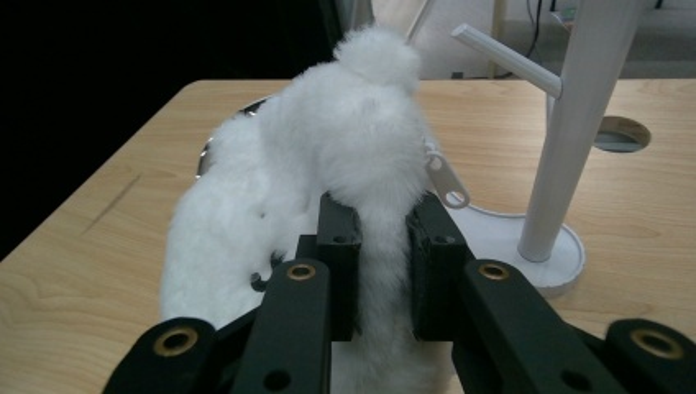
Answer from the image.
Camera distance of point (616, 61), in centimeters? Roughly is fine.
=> 13 centimeters
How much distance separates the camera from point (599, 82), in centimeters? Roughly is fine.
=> 14 centimeters
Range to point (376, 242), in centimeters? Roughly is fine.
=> 8 centimeters
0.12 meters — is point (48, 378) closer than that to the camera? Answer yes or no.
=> No
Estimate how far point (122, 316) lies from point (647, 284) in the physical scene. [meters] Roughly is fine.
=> 0.38 meters
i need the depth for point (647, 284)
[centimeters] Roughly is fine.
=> 22 centimeters
